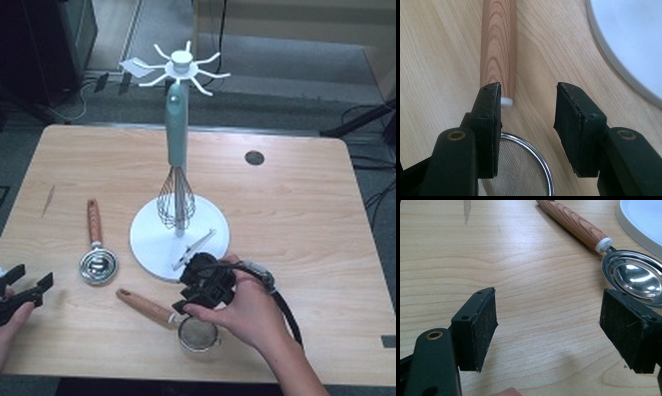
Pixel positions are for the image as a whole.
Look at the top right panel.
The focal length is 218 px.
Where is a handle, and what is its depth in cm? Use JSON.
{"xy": [499, 34], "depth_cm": 14.1}
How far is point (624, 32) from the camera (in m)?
0.137
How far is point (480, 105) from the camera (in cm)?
8.3
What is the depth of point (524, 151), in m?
0.151
